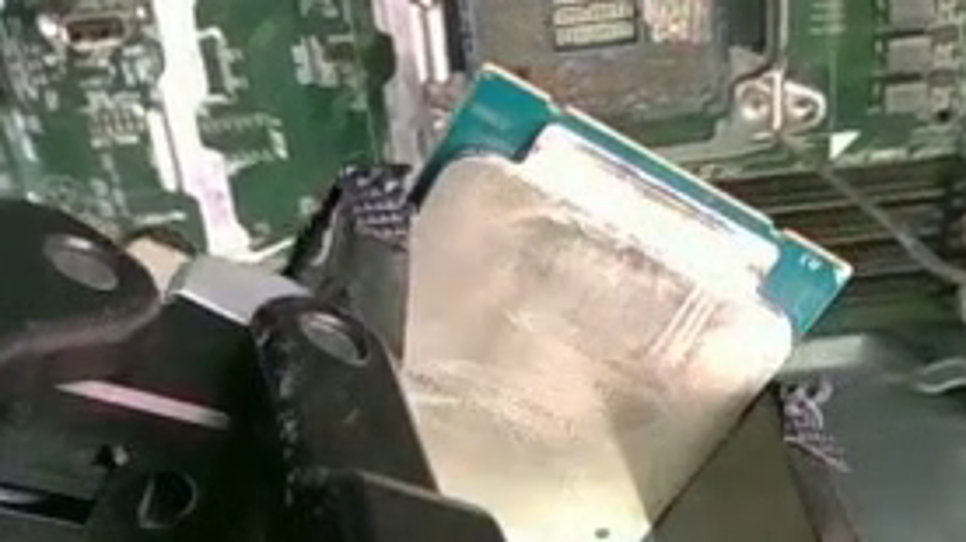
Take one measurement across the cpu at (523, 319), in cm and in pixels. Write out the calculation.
Real size: about 4.0 cm
Edges: (409, 253), (724, 435)
Apparent size = sqrt((724 - 409)^2 + (435 - 253)^2) = 364 px
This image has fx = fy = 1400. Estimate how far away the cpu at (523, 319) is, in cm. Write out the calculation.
Distance = focal length * real size / apparent size = 1400 * 4.0 / 364 = 15.4 cm
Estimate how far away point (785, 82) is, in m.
0.316
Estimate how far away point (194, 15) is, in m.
0.311
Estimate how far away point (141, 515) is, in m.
0.108
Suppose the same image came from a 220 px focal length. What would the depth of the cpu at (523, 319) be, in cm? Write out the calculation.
Distance = focal length * real size / apparent size = 220 * 4.0 / 364 = 2.4 cm
